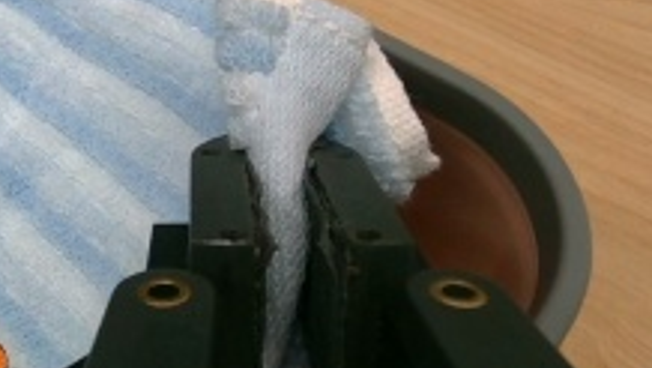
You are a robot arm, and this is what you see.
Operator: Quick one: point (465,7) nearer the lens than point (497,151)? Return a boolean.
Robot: false
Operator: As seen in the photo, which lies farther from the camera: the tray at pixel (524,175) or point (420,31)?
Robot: point (420,31)
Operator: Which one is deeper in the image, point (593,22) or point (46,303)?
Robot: point (593,22)
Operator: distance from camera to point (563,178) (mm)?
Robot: 124 millimetres
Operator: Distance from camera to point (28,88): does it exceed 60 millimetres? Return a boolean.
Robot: true
